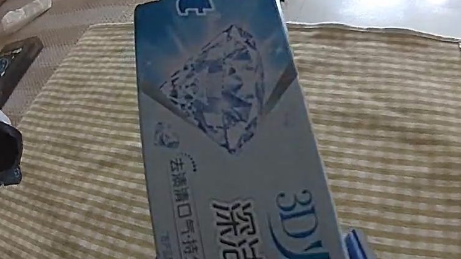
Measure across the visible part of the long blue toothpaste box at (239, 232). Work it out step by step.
Physical size ≈ 4.5 cm
Edge pixels: (155, 249), (336, 214)
Size in the image = √((336 - 155)² + (249 - 214)²) = 184 px
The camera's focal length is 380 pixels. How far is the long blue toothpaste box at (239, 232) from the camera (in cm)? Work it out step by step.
Distance from the camera = focal length · physical size / size in the image = 380 · 4.5 / 184 = 9.3 cm
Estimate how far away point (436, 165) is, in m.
0.27
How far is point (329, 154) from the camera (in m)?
0.29
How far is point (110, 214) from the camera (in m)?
0.29
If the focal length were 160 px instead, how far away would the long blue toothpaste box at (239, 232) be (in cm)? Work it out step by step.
Distance from the camera = focal length · physical size / size in the image = 160 · 4.5 / 184 = 3.9 cm
